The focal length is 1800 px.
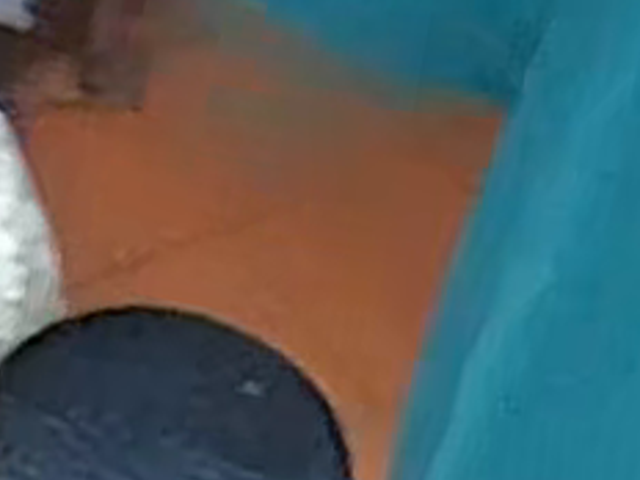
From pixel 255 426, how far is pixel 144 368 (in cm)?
9.3

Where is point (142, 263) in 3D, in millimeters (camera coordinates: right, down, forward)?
(-201, 27, 2024)

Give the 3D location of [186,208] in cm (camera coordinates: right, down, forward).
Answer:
(-14.7, -3.5, 196.6)

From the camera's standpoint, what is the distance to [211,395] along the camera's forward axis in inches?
53.04

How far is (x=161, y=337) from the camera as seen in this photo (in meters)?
1.382

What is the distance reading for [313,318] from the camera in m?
2.045

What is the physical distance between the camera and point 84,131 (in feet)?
6.285

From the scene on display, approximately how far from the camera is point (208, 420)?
133.4 centimetres

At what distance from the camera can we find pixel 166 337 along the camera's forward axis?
4.534 feet

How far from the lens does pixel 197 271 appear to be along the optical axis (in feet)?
6.614

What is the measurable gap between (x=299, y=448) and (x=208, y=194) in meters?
0.642

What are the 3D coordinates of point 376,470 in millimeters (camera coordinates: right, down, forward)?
(59, 246, 1949)

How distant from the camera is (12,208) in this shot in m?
1.745

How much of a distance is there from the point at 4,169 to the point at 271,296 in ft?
1.302

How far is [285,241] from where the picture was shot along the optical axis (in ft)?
6.491
